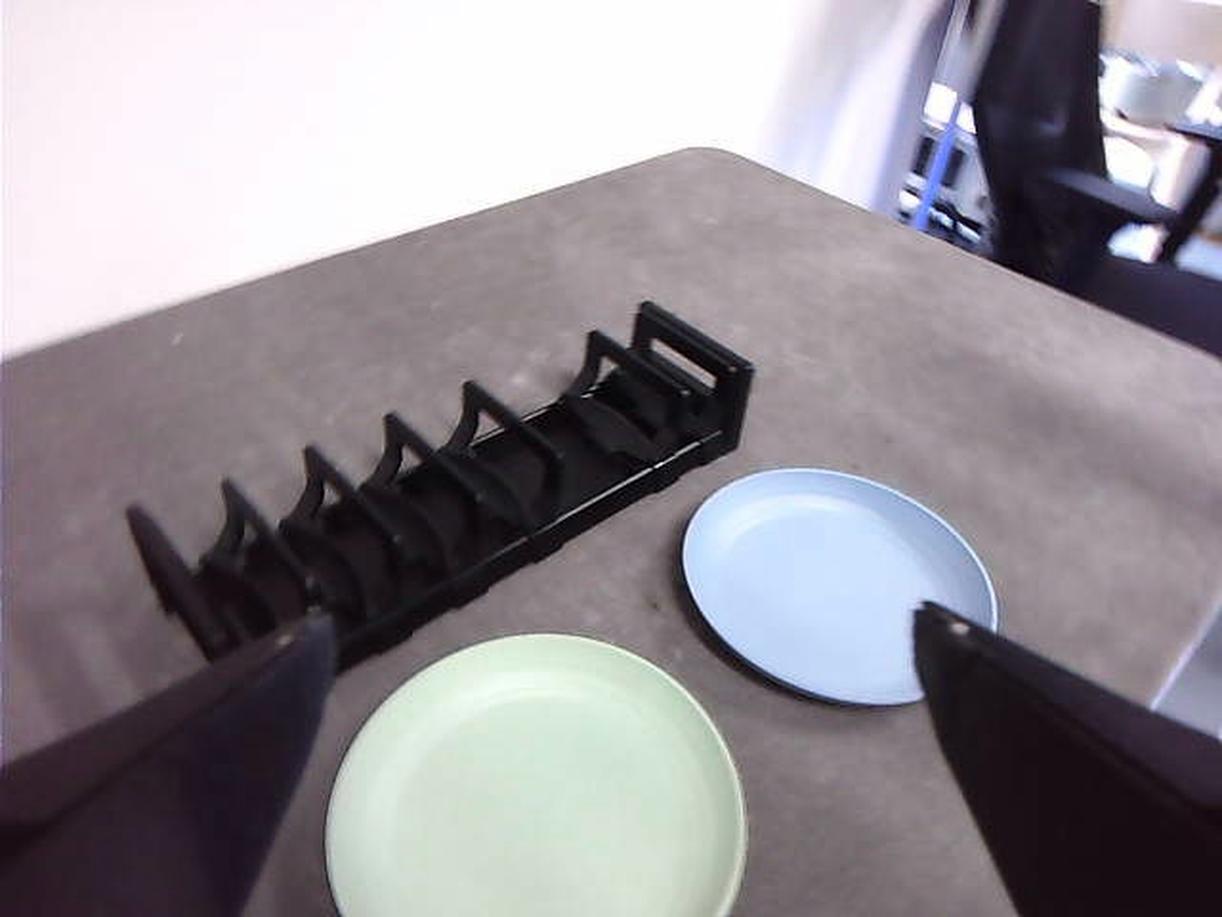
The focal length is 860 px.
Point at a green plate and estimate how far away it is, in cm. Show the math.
Position in the image: (541, 774)
Edges: (338, 775), (736, 775)
Apparent span = 736 − 338 = 398 px
True span ≈ 19.9 cm
Depth = focal length × true span / apparent span = 860 × 19.9 / 398 = 43.0 cm
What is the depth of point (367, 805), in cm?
43.1
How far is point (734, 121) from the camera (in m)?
1.233
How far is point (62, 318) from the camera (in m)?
0.723
